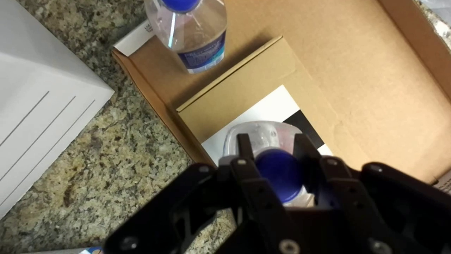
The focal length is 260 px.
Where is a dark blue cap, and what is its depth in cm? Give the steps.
Position in the image: (280, 174)
Edge pixels: (266, 150), (298, 192)
Apparent size = √((298 - 266)² + (192 - 150)²) = 53 px
Physical size ≈ 2.9 cm
Depth = focal length × physical size / apparent size = 260 × 2.9 / 53 = 14.2 cm
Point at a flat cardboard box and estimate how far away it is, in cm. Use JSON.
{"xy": [243, 95], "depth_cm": 32.1}
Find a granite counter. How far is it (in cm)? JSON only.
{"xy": [106, 169], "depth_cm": 34.9}
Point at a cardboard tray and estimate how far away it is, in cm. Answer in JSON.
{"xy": [366, 46], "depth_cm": 35.0}
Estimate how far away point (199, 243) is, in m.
0.36
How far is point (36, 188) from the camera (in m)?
0.35
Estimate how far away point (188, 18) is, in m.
0.20
